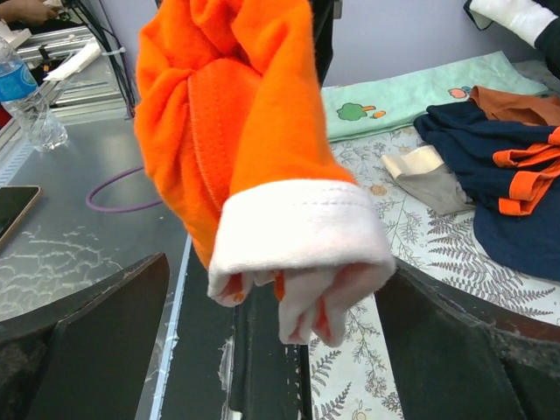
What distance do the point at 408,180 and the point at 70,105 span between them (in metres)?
0.706

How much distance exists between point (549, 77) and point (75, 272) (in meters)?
0.756

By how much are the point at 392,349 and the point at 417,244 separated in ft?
1.001

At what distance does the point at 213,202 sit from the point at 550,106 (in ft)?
1.792

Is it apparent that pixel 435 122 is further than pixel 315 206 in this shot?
Yes

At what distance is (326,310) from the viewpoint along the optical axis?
9.9 centimetres

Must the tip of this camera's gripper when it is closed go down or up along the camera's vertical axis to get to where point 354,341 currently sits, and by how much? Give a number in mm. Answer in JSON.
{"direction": "down", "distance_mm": 99}

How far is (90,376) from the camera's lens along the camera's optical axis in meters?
0.087

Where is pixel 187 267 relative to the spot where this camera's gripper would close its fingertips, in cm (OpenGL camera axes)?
(-10.0, -4.5, -27.6)

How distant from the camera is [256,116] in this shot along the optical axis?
0.290 ft

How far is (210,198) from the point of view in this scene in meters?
0.105

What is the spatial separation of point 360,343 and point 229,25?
1.003 ft

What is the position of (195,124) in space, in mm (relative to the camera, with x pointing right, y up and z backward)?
(-22, 22, -99)

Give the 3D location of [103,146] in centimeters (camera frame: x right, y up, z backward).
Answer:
(-30.6, 11.0, -64.7)

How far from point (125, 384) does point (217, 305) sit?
283 millimetres

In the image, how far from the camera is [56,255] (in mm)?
470

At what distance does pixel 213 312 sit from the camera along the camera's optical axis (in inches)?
14.93

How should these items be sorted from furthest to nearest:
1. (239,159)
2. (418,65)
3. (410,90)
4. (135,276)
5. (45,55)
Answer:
(45,55), (418,65), (410,90), (135,276), (239,159)

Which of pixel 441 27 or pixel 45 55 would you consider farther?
pixel 45 55

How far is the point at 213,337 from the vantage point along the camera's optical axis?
1.179ft

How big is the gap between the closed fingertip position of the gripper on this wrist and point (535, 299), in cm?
31.8

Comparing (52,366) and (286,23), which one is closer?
(52,366)

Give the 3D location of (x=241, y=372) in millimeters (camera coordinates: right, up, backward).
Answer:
(-35, -144, -333)

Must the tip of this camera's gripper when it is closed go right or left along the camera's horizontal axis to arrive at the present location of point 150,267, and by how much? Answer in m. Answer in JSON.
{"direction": "left", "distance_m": 0.040}

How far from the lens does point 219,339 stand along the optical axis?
1.171 ft

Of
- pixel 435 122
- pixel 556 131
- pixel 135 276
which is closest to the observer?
pixel 135 276

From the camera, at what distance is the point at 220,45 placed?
10.5 centimetres
